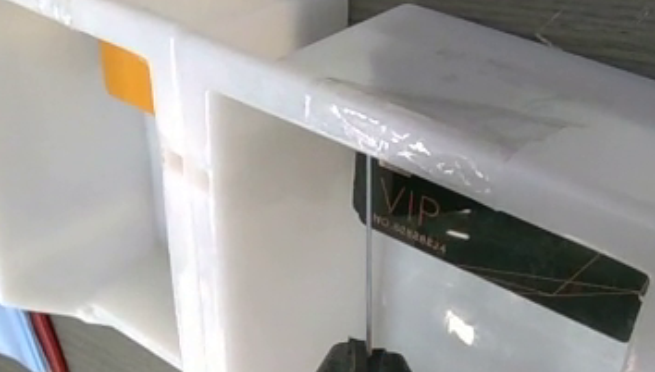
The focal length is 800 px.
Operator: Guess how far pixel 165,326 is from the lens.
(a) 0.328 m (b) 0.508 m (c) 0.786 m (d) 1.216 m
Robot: (a) 0.328 m
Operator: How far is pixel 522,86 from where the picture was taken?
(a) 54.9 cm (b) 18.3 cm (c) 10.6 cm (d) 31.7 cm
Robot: (b) 18.3 cm
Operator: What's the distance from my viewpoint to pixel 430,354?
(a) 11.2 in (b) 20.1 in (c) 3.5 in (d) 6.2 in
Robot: (a) 11.2 in
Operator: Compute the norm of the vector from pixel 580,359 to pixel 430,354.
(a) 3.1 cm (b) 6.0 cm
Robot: (b) 6.0 cm
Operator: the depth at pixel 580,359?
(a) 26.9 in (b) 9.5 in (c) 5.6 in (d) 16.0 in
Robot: (b) 9.5 in
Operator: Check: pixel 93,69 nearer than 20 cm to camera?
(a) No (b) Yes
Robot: (a) No
